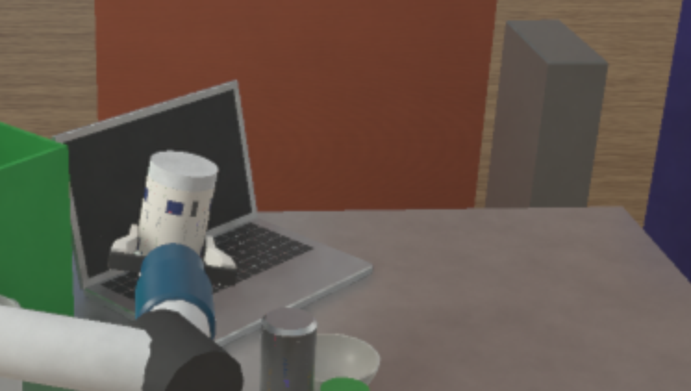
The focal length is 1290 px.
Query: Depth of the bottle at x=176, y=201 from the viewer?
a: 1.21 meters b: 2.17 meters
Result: a
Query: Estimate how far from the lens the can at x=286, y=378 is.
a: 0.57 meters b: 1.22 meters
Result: b
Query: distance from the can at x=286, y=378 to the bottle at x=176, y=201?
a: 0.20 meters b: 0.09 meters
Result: a
